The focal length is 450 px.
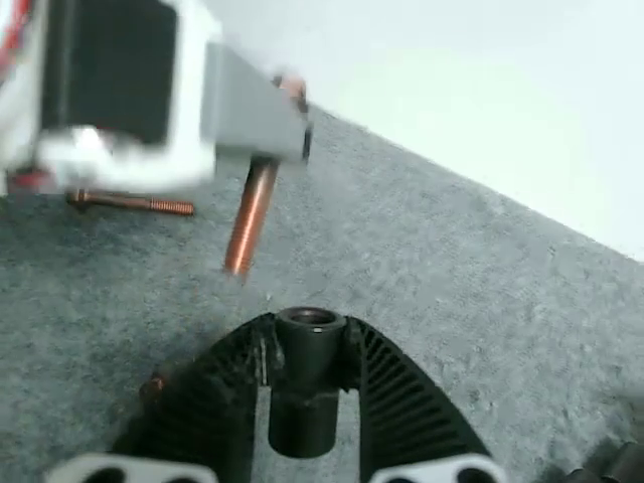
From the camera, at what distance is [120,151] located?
0.090 meters

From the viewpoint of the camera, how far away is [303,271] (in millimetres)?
294

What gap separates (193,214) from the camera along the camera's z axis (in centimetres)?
30.7

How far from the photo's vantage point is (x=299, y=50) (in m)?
0.477

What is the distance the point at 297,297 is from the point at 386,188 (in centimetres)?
16.5

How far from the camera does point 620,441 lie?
256 mm

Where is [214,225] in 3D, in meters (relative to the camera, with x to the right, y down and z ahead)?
(-0.080, -0.011, 0.305)

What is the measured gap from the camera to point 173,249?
279mm

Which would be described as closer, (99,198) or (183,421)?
(183,421)

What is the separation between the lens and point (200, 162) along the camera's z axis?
0.350ft

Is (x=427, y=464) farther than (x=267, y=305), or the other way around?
(x=267, y=305)

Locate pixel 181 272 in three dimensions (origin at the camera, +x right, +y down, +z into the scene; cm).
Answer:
(-8.9, 1.8, 26.7)

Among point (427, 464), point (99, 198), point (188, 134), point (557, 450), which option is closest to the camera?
point (427, 464)

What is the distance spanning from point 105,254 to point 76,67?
205mm

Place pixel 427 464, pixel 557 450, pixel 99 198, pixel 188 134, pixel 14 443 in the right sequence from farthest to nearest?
pixel 99 198
pixel 557 450
pixel 14 443
pixel 188 134
pixel 427 464

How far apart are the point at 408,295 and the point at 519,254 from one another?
0.429 feet

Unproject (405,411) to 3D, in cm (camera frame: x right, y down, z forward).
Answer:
(1.4, 3.3, 9.0)

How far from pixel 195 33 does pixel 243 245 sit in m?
0.072

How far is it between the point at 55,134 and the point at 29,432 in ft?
0.516

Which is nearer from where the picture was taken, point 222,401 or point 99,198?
point 222,401

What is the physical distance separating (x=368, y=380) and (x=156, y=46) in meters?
0.082

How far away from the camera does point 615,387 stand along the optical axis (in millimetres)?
288

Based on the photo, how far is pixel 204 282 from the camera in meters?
0.266
